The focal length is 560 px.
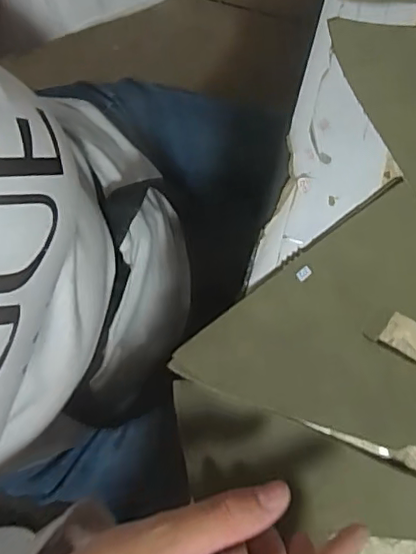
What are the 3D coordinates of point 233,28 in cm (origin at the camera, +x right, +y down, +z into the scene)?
(5.7, -56.3, 117.5)

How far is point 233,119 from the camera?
50.3 cm

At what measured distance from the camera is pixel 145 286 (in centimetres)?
41.0

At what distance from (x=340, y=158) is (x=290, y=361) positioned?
11.2cm

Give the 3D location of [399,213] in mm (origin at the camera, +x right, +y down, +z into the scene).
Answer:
(108, -36, 304)

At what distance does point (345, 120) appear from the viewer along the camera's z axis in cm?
30.4

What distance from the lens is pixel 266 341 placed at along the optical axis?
315mm

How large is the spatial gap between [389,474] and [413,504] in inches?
0.74

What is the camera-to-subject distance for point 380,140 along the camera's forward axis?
303 millimetres

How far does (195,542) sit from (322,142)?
7.71 inches

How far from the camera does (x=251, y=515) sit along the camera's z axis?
0.889 feet

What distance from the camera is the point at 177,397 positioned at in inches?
12.83

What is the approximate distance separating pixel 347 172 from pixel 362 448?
144 mm

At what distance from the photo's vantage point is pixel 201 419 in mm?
326

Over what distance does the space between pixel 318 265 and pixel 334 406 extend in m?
0.07

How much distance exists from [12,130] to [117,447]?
34.7 centimetres

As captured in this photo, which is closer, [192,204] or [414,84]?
[414,84]

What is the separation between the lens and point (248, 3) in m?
1.16

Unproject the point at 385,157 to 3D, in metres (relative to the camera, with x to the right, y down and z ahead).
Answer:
(0.101, -0.068, 0.303)
